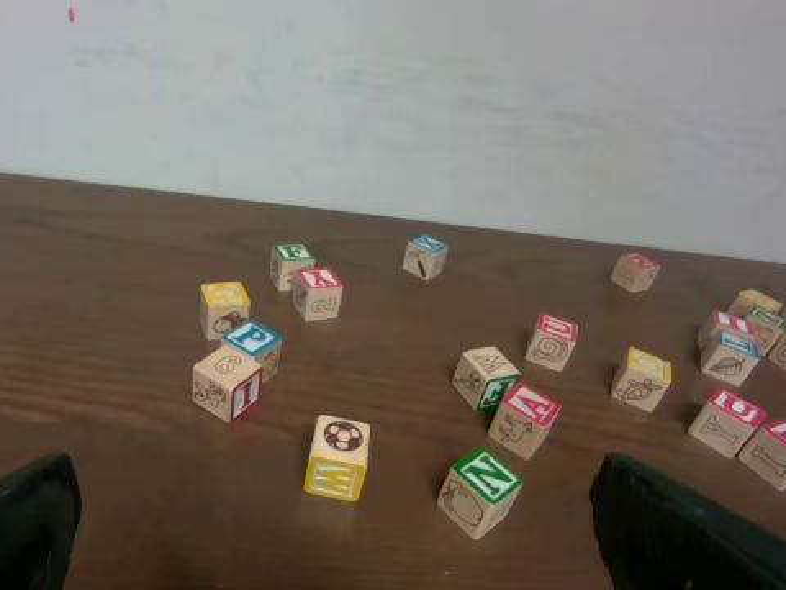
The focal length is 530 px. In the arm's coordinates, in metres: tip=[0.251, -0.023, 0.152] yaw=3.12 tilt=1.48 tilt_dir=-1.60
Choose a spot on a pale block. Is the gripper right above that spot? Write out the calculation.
Pale block: at (729, 418)
Spot straight below the gripper: below the picture
Offset right in the picture ≈ 0.293 m
Offset up in the picture ≈ 0.197 m
Picture right, in the arm's axes = (cos(yaw), sin(yaw)) = (cos(3.12), sin(3.12)) = (-1.000, 0.022)
Picture up, in the arm's axes = (-sin(yaw), cos(yaw)) = (-0.022, -1.000)
Move = offset right × picture right + offset up × picture up = 0.293 × (-1.000, 0.022) + 0.197 × (-0.022, -1.000) = (-0.297, -0.191) m
New position = tip + move = (0.251, -0.023) + (-0.297, -0.191) = (-0.046, -0.214) m
Distance to move = √((-0.297)² + (-0.191)²) = 0.353 m
Lined up (within 0.02 m)? 0.353 ≥ 0.02, so no
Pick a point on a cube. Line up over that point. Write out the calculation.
Cube: at (783, 453)
Spot straight below the gripper: below the picture
Offset right in the picture ≈ 0.315 m
Offset up in the picture ≈ 0.174 m
Picture right, in the arm's axes = (cos(yaw), sin(yaw)) = (cos(3.12), sin(3.12)) = (-1.000, 0.022)
Picture up, in the arm's axes = (-sin(yaw), cos(yaw)) = (-0.022, -1.000)
Move = offset right × picture right + offset up × picture up = 0.315 × (-1.000, 0.022) + 0.174 × (-0.022, -1.000) = (-0.319, -0.167) m
New position = tip + move = (0.251, -0.023) + (-0.319, -0.167) = (-0.068, -0.190) m
Distance to move = √((-0.319)² + (-0.167)²) = 0.360 m
Lined up already (within 0.02 m)? 0.360 ≥ 0.02, so no
